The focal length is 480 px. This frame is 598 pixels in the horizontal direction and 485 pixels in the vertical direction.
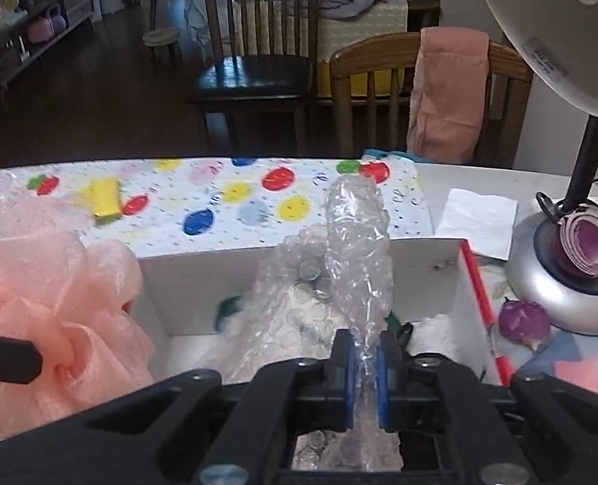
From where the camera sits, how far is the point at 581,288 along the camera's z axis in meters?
0.398

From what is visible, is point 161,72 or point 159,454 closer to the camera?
point 159,454

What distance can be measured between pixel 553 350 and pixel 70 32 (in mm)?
4634

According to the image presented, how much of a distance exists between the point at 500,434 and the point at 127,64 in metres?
3.401

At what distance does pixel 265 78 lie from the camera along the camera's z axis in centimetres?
159.4

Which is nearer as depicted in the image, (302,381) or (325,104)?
(302,381)

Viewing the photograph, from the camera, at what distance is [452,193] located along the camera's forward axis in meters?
0.563

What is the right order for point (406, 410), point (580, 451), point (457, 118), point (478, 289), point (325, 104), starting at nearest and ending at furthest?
1. point (580, 451)
2. point (406, 410)
3. point (478, 289)
4. point (457, 118)
5. point (325, 104)

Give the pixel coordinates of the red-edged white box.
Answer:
(290, 253)

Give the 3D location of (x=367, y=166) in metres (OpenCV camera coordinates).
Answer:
(0.090, -0.101, 0.617)

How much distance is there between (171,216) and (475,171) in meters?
0.396

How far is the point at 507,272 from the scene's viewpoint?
1.501ft

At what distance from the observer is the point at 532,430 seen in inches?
3.09

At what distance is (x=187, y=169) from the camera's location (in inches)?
25.68

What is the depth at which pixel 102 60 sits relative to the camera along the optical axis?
3121mm

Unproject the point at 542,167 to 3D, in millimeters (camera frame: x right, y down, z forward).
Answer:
(495, -154, 875)

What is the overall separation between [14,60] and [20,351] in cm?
361.6

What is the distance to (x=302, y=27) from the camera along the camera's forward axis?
5.518 ft
